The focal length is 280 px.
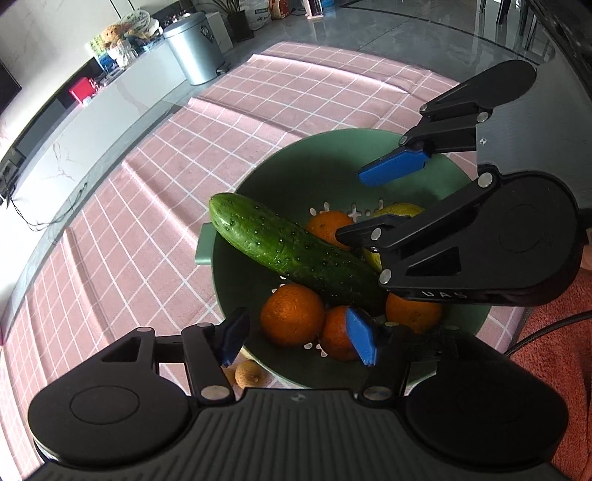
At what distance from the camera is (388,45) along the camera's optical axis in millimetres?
1121

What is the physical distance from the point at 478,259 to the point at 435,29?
1.99 meters

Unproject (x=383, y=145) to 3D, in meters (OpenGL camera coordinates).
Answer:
(0.071, 0.084, -0.209)

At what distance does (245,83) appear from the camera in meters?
0.42

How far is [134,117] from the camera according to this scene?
1.25 metres

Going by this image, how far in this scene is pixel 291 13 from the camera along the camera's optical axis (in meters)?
1.62

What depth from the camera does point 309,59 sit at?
1.390 ft

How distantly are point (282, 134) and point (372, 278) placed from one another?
0.23 meters

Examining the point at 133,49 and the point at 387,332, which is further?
the point at 133,49

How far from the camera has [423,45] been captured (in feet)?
3.58

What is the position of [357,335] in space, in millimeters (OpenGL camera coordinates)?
(28, -41, -123)

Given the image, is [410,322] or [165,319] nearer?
[410,322]

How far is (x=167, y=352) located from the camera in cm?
8.6

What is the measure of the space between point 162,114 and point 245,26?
89.1 centimetres

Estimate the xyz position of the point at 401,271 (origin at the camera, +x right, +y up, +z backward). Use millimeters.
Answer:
(42, -10, -107)

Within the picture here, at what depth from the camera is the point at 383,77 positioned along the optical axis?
357mm

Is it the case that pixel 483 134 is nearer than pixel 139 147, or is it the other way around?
pixel 483 134

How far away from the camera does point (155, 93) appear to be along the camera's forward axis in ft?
4.13

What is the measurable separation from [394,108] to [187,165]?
29.4 cm

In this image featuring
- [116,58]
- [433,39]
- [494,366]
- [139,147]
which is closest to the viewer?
[494,366]

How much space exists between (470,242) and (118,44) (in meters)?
1.78

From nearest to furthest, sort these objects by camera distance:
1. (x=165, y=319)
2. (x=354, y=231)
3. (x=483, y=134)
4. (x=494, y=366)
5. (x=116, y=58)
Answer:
1. (x=494, y=366)
2. (x=483, y=134)
3. (x=354, y=231)
4. (x=165, y=319)
5. (x=116, y=58)

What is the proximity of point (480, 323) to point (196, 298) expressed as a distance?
24.3 centimetres
